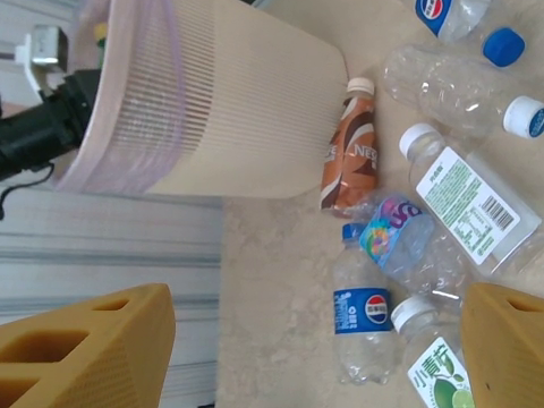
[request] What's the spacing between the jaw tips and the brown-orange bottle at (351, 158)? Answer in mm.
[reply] 397 mm
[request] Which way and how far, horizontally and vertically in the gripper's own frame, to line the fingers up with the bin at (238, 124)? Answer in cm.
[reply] 8.4 cm left, then 11.7 cm down
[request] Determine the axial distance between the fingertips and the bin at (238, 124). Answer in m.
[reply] 0.351 m
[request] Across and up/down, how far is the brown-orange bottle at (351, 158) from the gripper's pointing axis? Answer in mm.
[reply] 35 mm right, then 162 mm down
